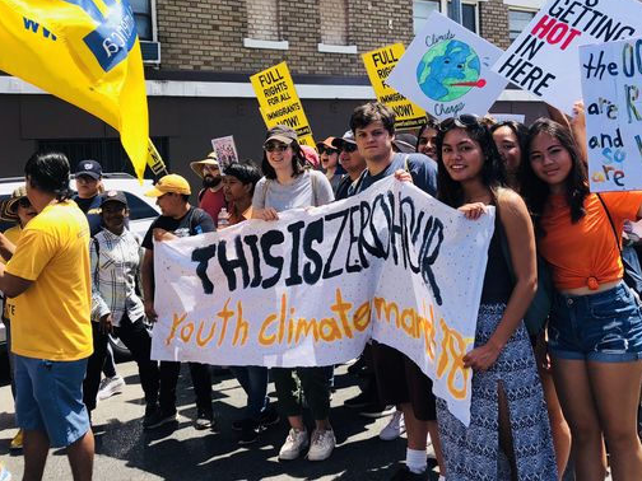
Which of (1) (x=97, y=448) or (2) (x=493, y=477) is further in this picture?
(1) (x=97, y=448)

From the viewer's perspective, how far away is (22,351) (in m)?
3.74

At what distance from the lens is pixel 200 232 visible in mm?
5119

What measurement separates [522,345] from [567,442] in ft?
2.26

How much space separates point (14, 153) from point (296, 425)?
8166 mm

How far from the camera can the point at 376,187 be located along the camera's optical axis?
401 cm

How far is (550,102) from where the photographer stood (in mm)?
4238

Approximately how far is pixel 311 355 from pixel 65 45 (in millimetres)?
2063

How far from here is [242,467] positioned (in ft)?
15.0

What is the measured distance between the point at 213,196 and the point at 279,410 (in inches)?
95.4

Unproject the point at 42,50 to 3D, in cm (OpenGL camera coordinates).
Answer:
(-130, 89, -347)

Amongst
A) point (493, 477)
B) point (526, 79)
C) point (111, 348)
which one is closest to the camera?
point (493, 477)

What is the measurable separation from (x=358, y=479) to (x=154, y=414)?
1.83 m

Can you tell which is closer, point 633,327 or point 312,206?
point 633,327

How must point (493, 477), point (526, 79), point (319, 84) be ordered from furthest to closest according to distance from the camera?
1. point (319, 84)
2. point (526, 79)
3. point (493, 477)

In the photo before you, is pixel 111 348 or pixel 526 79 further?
pixel 111 348

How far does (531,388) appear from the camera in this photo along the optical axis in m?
3.10

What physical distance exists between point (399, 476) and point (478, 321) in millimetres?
1306

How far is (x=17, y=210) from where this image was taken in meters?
4.73

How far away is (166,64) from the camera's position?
12.5 metres

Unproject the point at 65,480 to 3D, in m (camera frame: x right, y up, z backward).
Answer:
(-1.55, -1.45, -4.50)

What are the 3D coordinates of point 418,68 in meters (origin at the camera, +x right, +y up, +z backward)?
(0.80, 1.42, -6.20)

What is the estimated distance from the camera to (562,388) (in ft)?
10.7
